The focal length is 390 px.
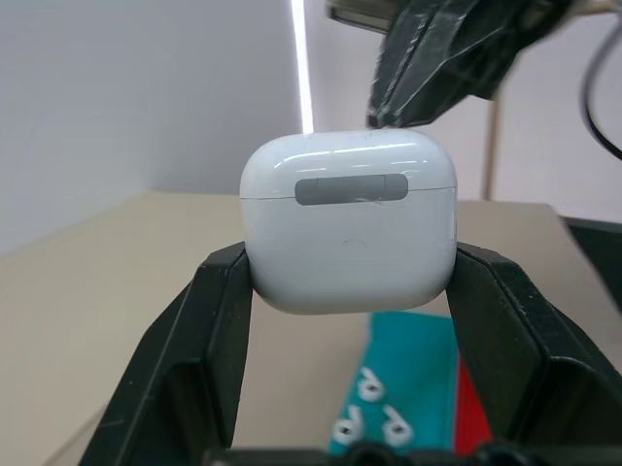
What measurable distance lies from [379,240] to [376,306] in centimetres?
1.7

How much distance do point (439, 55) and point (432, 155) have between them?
0.087 feet

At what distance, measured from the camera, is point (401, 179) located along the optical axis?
8.2 cm

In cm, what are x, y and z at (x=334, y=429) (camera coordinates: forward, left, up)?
(23.9, -1.4, -12.3)

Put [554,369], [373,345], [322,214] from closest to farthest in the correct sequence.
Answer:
[554,369]
[322,214]
[373,345]

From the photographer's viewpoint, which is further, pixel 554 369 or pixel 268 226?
pixel 268 226

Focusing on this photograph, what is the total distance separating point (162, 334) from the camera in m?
0.064

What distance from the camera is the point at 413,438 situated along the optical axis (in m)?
0.230

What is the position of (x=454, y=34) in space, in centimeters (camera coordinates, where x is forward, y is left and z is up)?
(9.0, -3.4, 4.8)

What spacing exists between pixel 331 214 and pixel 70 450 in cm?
27.0

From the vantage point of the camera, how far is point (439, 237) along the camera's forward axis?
0.083 m

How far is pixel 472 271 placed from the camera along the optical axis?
0.279 feet

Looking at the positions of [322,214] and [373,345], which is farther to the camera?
[373,345]

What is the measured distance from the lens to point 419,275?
85 mm

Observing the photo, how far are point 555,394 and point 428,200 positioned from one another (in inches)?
1.66

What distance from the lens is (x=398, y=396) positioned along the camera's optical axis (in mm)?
259

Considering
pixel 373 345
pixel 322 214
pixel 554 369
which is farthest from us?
pixel 373 345

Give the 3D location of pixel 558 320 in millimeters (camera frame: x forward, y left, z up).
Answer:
(64, -42, -14)

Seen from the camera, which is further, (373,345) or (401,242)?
(373,345)

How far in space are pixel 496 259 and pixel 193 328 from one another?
64 mm

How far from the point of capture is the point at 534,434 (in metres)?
0.064

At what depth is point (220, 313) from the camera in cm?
6.9

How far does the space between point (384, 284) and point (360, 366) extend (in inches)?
8.64
